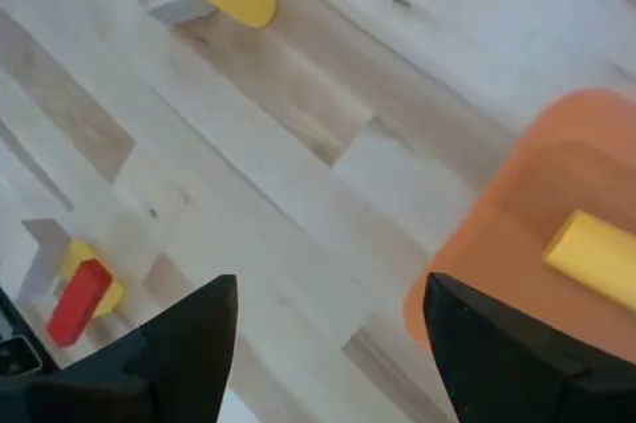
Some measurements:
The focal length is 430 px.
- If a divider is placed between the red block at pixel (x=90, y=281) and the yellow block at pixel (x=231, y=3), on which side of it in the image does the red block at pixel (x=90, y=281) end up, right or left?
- left
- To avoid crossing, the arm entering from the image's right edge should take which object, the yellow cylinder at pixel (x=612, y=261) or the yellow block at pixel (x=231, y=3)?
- the yellow cylinder
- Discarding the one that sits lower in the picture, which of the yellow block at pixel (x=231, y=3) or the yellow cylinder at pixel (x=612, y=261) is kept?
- the yellow block
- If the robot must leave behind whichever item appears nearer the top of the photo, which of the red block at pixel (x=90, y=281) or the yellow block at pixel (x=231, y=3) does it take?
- the red block
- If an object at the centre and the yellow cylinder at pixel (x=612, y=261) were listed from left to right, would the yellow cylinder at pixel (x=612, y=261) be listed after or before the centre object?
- after
